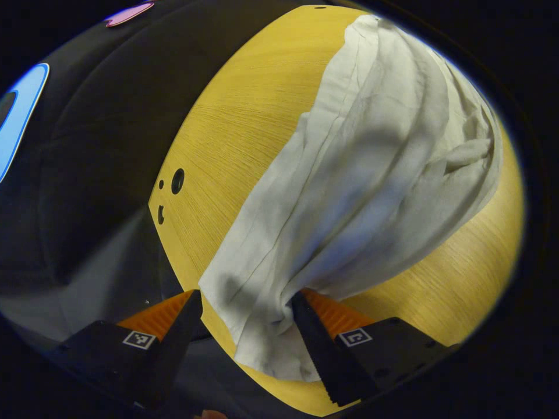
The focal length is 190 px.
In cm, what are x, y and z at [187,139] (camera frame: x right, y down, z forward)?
(-19.2, -17.7, 34.3)

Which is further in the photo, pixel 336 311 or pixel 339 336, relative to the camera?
pixel 336 311

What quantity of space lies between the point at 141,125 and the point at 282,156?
32.9cm

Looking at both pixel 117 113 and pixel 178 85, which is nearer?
pixel 117 113

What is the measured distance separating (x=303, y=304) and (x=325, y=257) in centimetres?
4.1

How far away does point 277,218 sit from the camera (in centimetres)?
17.5

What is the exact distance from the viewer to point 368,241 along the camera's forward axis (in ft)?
0.39

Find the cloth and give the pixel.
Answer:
(268,349)

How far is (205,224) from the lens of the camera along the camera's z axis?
0.25 meters

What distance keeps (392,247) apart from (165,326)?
0.16 meters

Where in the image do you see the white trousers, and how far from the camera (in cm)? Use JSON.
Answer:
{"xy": [367, 163], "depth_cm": 12.9}

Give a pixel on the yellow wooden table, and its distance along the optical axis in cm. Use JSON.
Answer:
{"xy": [244, 105], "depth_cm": 25.0}

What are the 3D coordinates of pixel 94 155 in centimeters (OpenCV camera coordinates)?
(-34.8, -12.7, 21.1)

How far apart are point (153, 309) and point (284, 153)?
0.643ft

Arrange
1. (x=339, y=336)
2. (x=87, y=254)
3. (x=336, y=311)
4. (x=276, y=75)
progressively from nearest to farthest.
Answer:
(x=339, y=336), (x=336, y=311), (x=276, y=75), (x=87, y=254)

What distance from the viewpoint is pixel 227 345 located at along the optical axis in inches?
6.82

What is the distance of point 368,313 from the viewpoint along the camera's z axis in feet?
0.38

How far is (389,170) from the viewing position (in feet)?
0.40

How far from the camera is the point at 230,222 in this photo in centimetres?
21.9

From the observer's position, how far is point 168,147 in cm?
38.9
